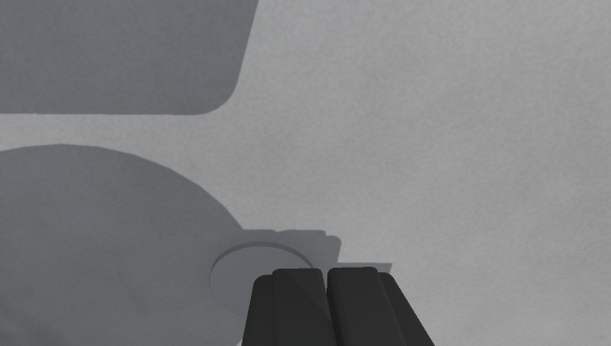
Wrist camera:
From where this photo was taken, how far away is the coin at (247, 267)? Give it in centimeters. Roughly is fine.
10 cm
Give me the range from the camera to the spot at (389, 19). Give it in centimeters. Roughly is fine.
8 cm
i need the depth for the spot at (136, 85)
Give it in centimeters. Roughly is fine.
8 cm
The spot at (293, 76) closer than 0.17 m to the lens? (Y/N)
Y
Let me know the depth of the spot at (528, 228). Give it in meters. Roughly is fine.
0.10 m
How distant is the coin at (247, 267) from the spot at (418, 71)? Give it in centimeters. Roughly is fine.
5 cm
